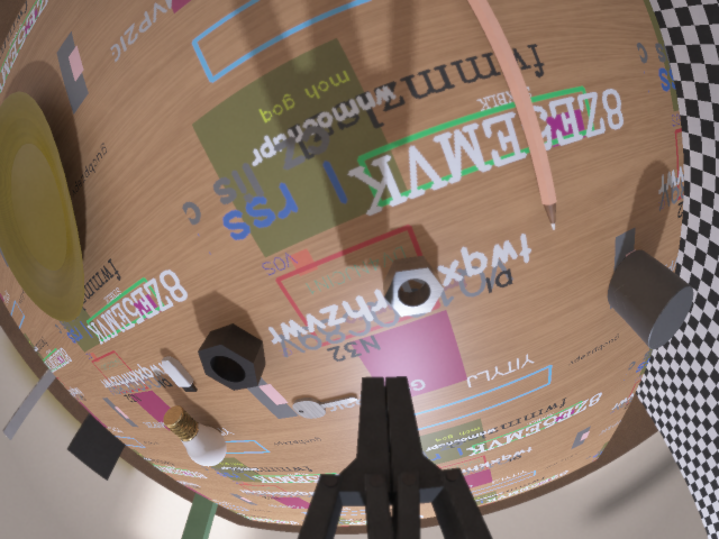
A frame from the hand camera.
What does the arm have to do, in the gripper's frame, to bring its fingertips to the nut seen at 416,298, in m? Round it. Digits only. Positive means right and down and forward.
[0.02, -0.03, 0.04]
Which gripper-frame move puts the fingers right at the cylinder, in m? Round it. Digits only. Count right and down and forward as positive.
[0.16, -0.04, 0.00]
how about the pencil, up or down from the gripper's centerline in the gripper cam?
up
